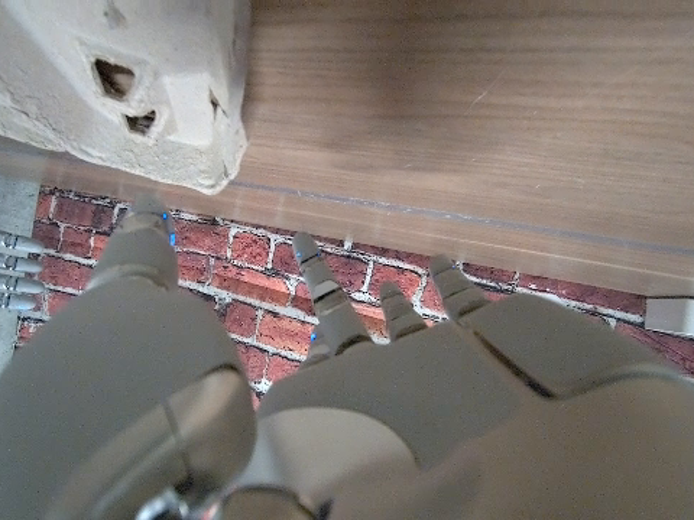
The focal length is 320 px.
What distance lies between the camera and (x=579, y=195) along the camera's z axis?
0.229 m

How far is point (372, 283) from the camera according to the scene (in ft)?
1.962

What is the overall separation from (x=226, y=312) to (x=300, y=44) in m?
0.583

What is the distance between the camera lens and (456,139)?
0.185 m

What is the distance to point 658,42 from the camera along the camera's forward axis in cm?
11.0

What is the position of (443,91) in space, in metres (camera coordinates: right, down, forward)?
(0.041, -0.068, 0.148)

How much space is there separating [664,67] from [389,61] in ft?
0.293

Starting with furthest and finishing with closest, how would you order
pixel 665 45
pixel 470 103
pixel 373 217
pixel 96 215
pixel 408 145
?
pixel 96 215
pixel 373 217
pixel 408 145
pixel 470 103
pixel 665 45

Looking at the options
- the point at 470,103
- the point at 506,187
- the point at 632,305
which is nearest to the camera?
the point at 470,103

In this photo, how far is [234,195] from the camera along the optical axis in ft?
1.394

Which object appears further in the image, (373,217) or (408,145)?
(373,217)

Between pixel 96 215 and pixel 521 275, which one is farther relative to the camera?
pixel 96 215

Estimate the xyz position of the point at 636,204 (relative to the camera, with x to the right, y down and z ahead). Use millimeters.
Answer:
(181, -32, 224)

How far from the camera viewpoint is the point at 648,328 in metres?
0.537

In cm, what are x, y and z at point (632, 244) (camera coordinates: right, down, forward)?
(24.8, -1.2, 31.0)

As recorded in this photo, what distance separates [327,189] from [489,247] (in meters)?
0.235

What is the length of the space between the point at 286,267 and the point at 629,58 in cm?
55.6

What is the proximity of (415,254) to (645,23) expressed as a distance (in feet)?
1.615

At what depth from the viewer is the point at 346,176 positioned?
0.273 metres

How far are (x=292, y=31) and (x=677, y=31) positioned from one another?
120mm

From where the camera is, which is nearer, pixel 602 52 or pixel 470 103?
pixel 602 52

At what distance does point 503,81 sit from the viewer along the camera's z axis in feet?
0.446

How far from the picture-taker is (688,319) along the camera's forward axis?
1.541 ft
